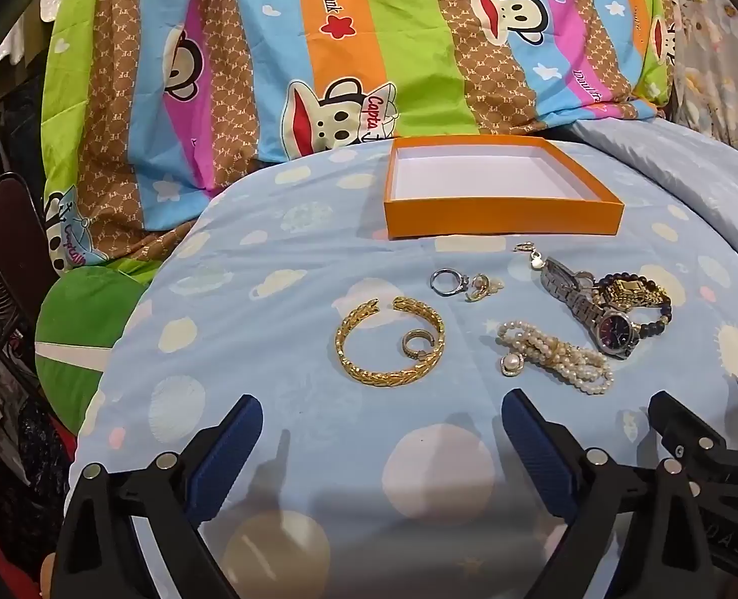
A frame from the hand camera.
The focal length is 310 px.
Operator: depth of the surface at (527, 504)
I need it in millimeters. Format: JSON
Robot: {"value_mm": 93}
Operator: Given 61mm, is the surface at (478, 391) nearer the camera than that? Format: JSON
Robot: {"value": false}
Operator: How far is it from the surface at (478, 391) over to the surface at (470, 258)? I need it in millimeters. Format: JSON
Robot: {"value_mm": 103}
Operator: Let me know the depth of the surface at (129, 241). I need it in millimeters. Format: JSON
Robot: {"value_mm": 435}
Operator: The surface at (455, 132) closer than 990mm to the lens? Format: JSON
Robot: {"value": true}
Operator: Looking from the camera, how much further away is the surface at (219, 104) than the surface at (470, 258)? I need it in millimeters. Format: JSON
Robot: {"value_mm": 277}
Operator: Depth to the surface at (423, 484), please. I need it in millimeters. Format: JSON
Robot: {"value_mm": 110}
